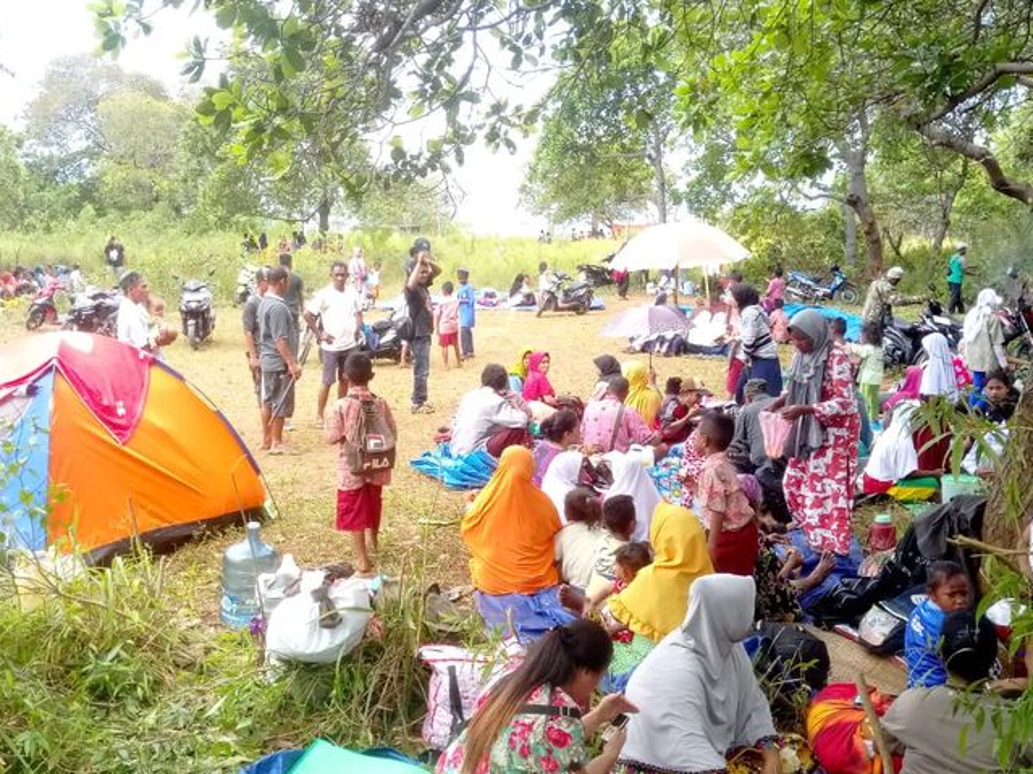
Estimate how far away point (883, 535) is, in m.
5.293
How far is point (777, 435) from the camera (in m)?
5.160
